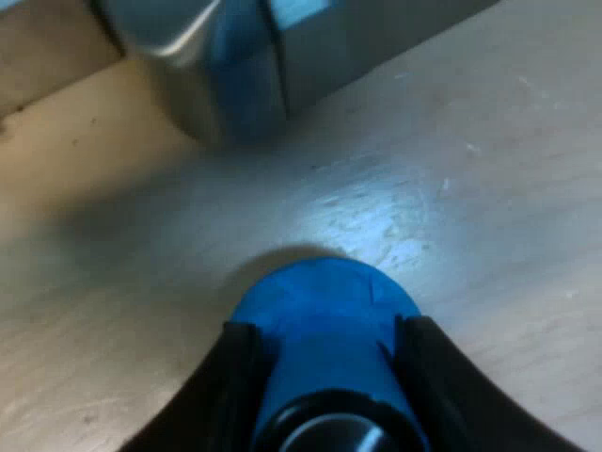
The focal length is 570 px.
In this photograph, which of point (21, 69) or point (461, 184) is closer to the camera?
point (21, 69)

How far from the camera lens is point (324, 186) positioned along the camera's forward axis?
0.15 metres

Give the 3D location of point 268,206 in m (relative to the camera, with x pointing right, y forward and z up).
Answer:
(-0.011, 0.150, 0.009)

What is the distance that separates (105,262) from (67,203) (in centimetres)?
1.7

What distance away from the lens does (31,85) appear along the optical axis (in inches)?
4.95

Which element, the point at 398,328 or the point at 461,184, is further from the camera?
the point at 461,184

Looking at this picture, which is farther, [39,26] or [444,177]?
[444,177]

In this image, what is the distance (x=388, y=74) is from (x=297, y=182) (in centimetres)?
3.7

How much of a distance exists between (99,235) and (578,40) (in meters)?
0.14

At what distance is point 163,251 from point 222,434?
0.229ft

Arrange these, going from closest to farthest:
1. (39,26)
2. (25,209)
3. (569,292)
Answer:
(39,26) < (25,209) < (569,292)

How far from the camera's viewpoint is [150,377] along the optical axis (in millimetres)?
149

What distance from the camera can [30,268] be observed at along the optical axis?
0.14m

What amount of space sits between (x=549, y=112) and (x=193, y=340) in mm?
114

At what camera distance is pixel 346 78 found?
0.13 m

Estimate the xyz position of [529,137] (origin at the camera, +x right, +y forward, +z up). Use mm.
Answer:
(60, 157, 28)

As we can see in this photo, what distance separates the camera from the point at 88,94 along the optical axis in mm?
141

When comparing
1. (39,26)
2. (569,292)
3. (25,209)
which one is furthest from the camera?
(569,292)

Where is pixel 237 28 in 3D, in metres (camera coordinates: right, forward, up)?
(-0.012, 0.093, 0.034)

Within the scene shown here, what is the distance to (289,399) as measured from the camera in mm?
76

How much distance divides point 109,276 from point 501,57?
0.388 feet

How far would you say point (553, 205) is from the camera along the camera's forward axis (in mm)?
160

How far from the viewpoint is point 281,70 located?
0.11 meters
